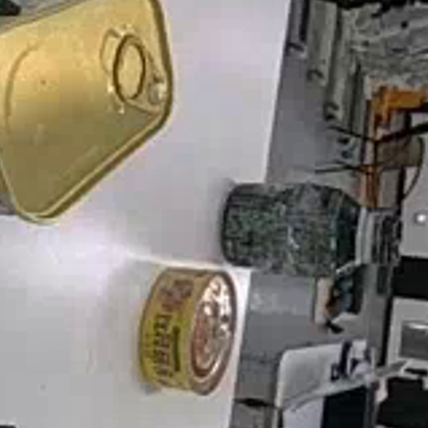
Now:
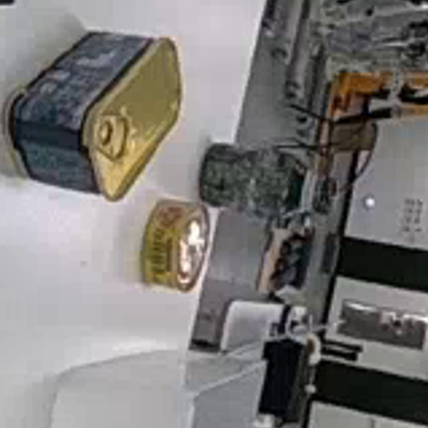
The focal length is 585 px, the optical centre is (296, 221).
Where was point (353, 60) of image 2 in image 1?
[392, 75]
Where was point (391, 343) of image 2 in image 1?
out of view
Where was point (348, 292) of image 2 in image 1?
[407, 312]
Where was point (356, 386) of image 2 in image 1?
[424, 410]
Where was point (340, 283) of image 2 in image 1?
[398, 304]
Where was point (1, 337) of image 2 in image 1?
out of view
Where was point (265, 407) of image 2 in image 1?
out of view
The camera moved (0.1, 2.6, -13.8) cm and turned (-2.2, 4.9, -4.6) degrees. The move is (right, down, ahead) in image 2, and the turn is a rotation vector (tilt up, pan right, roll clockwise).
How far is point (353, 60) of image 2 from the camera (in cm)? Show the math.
Match in image 1: (392, 75)
Lens distortion: small
With the camera's turn undone = (392, 75) rotated by (2.2, -4.9, 4.6) degrees = (354, 59)
Shift in x = 354 - 353 = 1 px, too small to triangulate
Depth by eye ≈ 471.2 cm
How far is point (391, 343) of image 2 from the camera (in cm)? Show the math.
Match in image 1: out of view, so can't triangulate
Depth by eye ≈ 875.4 cm
